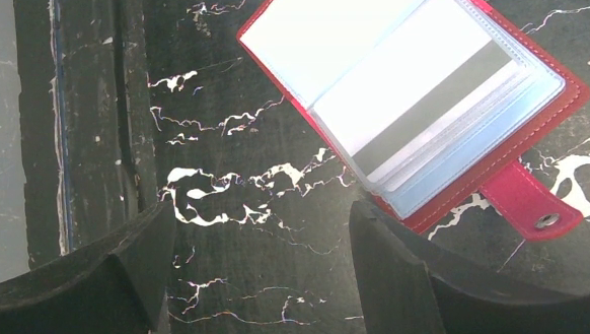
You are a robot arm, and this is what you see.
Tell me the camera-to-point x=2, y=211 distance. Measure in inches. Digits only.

15.3

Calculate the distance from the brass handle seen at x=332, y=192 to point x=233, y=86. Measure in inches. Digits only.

Not in frame.

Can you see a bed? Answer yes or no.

No.

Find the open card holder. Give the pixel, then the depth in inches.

x=410, y=68, 8.6 inches

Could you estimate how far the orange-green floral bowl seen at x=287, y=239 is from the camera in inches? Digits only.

No orange-green floral bowl in this image.

